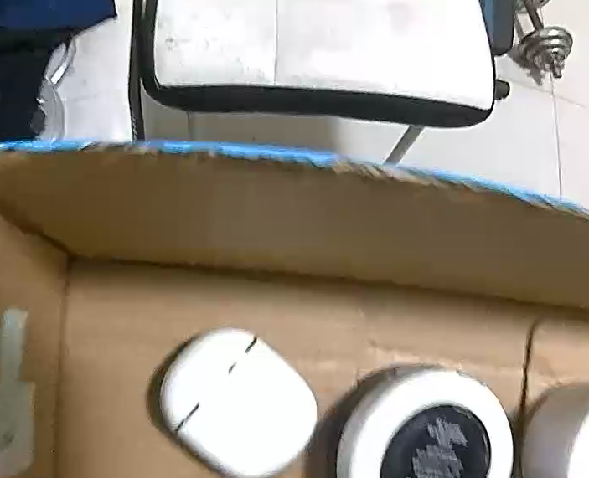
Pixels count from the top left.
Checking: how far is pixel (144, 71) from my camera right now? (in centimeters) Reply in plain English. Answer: Pixel (144, 71) sits about 52.7 cm away.
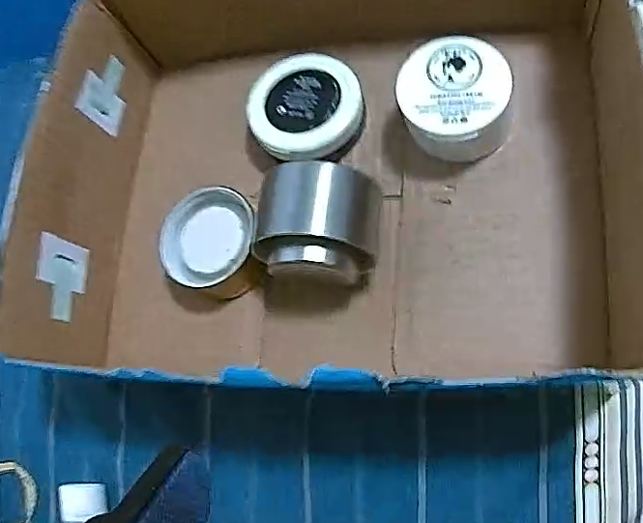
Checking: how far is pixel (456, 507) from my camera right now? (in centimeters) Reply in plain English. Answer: Pixel (456, 507) sits about 28.7 cm away.
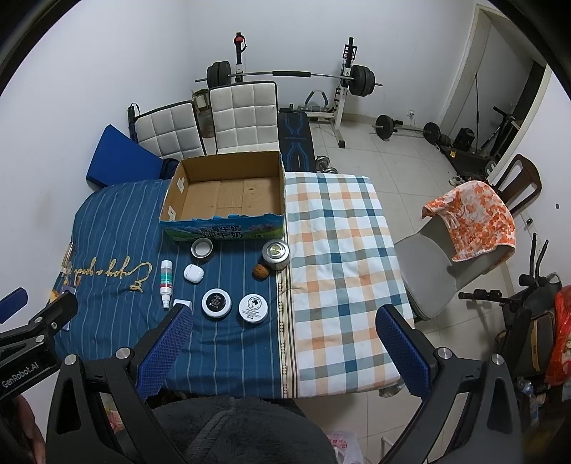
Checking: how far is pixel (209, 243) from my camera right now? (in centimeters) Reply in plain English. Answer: Pixel (209, 243) sits about 56.2 cm away.
